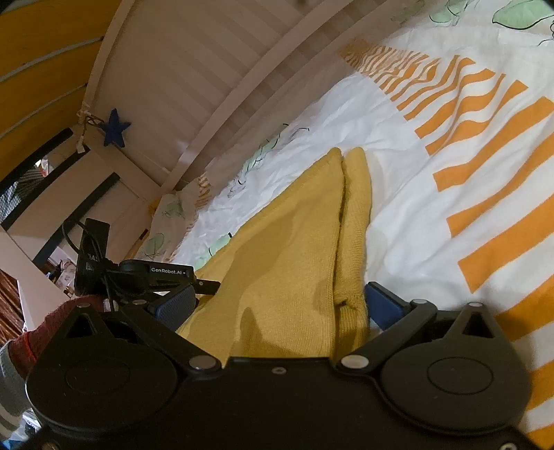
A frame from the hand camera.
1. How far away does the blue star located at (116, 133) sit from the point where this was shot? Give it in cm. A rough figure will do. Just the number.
117
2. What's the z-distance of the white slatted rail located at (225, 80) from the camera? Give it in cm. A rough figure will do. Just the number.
93
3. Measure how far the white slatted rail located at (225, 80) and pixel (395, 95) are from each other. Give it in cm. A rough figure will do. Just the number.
91
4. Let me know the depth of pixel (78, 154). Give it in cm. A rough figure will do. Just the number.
108
